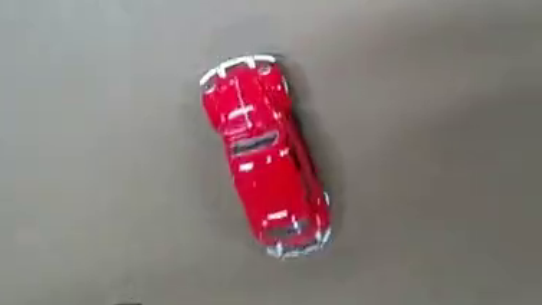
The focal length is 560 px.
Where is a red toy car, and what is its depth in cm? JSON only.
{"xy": [243, 91], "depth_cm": 29.2}
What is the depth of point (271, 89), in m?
0.294
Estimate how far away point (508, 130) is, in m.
0.317
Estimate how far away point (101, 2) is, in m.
0.296
